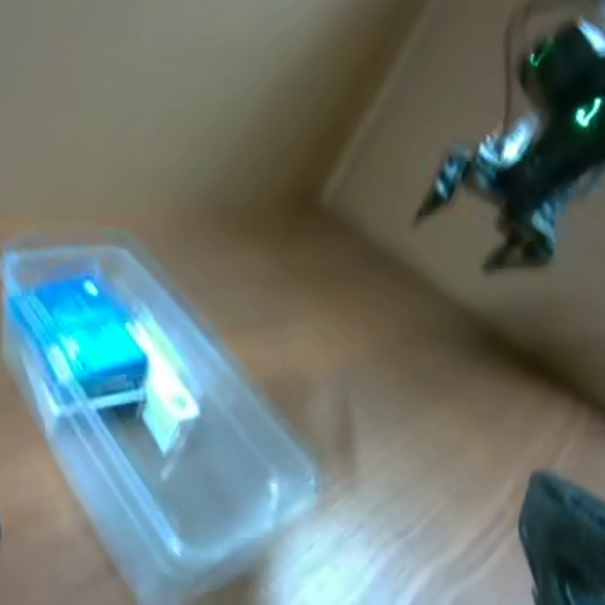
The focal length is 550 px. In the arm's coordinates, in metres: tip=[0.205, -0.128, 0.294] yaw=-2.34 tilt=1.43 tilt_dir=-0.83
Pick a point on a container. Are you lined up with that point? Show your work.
Container: at (187, 468)
Going straight down, the gripper lands: below the picture
Gap right in the picture ≈ 0.048 m
Gap up in the picture ≈ 0.250 m
Picture right, in the arm's axes = (cos(yaw), sin(yaw)) = (cos(-2.34), sin(-2.34)) = (-0.696, -0.718)
Picture up, in the arm's axes = (-sin(yaw), cos(yaw)) = (0.718, -0.696)
Move = gap right × picture right + gap up × picture up = 0.048 × (-0.696, -0.718) + 0.250 × (0.718, -0.696) = (0.146, -0.208) m
Goal = tip + move = (0.205, -0.128) + (0.146, -0.208) = (0.351, -0.336) m
Length of the move = √(0.146² + (-0.208)²) = 0.254 m
Lined up (within 0.02 m)? 0.254 ≥ 0.02, so no
